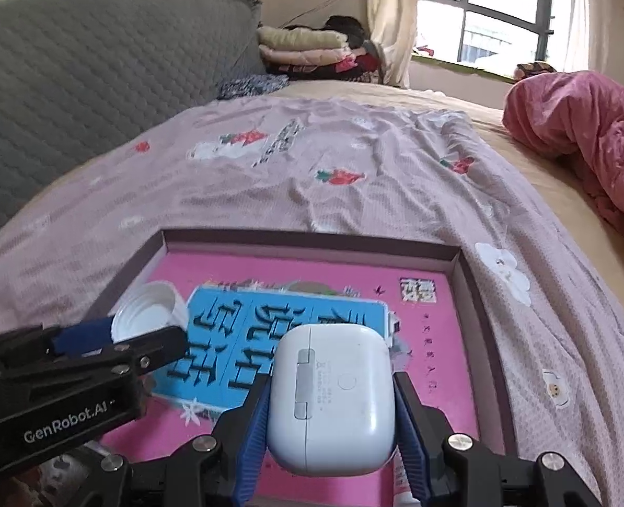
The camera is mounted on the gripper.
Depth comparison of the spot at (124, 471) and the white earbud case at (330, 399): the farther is the white earbud case at (330, 399).
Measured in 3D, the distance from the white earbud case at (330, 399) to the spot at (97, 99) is 94cm.
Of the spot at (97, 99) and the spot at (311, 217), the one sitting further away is the spot at (97, 99).
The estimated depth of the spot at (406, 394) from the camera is 10cm.
